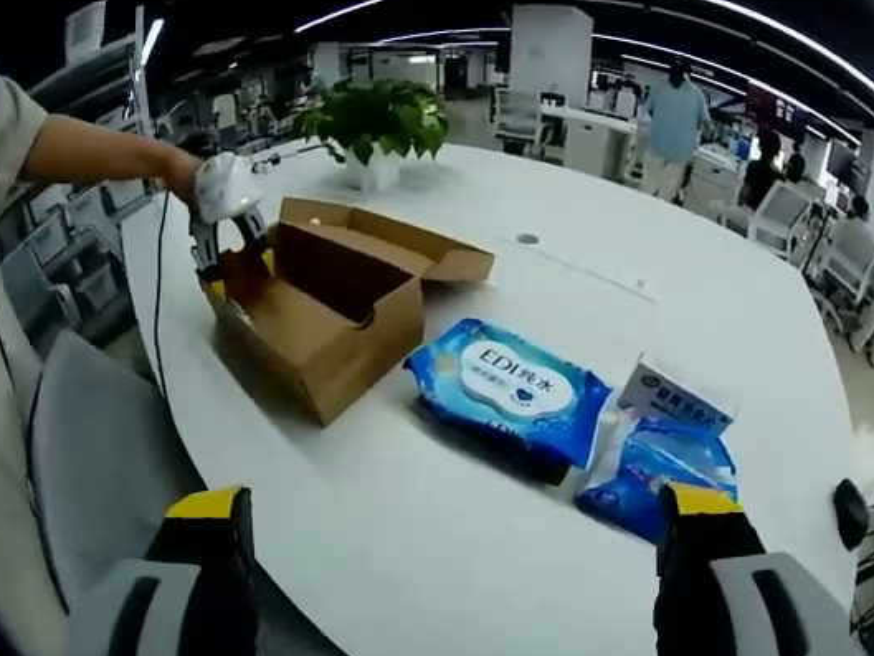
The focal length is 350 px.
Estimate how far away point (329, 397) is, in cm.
30.4
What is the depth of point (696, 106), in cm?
158.9
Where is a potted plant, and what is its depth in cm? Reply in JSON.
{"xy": [370, 126], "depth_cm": 65.9}
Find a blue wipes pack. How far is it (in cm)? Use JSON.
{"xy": [483, 379], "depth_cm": 30.8}
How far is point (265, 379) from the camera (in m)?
0.359
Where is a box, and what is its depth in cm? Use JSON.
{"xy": [656, 390], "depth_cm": 29.4}
